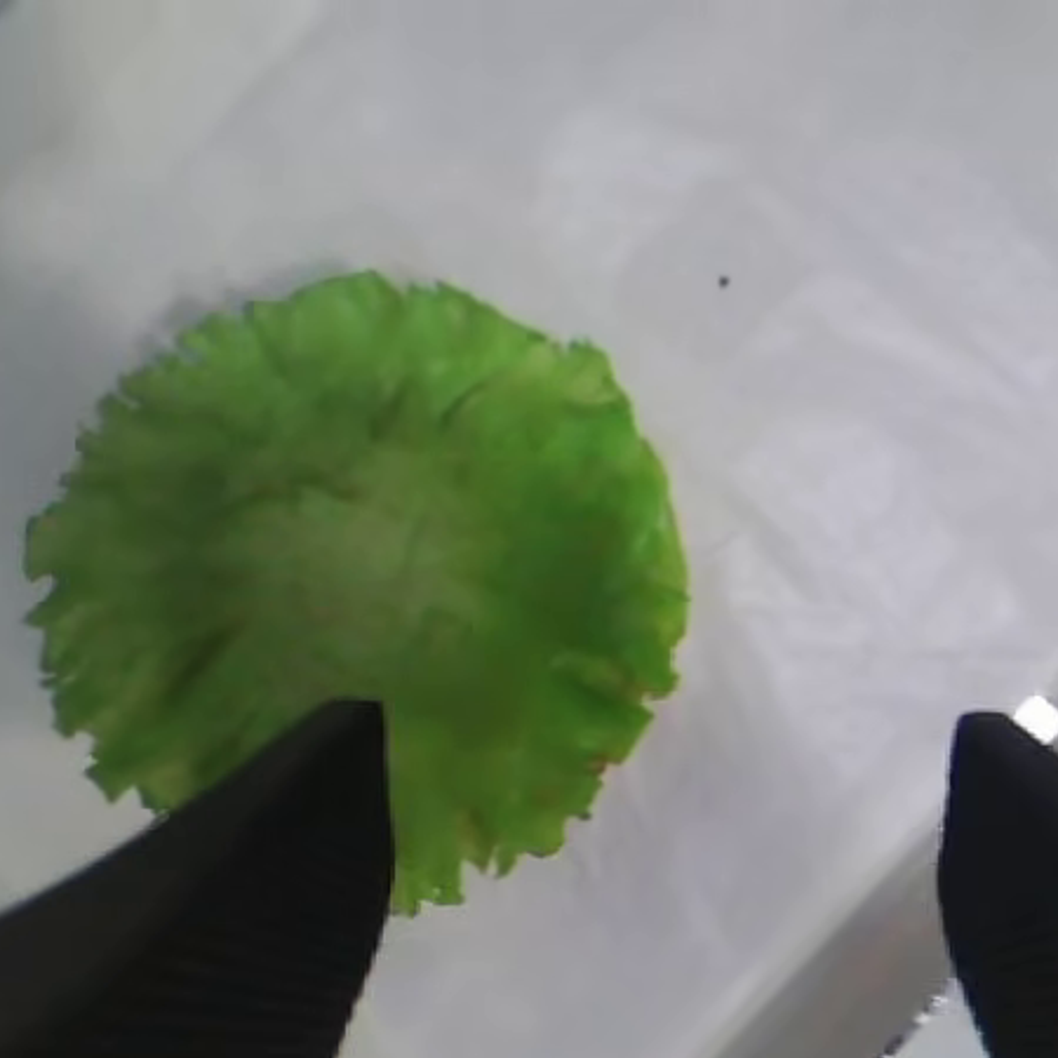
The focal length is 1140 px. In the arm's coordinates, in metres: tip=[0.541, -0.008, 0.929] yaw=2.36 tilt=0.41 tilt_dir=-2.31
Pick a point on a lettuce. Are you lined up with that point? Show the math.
Lettuce: at (363, 567)
Going straight down, the gripper lands at: (686, 670)
Error right in the image ≈ -0.059 m
Error up in the image ≈ 0.021 m
Image right, in the arm's axes = (cos(yaw), sin(yaw)) = (cos(2.36), sin(2.36)) = (-0.710, 0.704)
Image up, in the arm's axes = (-sin(yaw), cos(yaw)) = (-0.704, -0.710)
Move = error right × image right + error up × image up = -0.059 × (-0.710, 0.704) + 0.021 × (-0.704, -0.710) = (0.027, -0.056) m
New position = tip + move = (0.541, -0.008) + (0.027, -0.056) = (0.568, -0.064) m
Length of the move = √(0.027² + (-0.056)²) = 0.062 m
Lined up (within 0.02 m)? 0.062 ≥ 0.02, so no
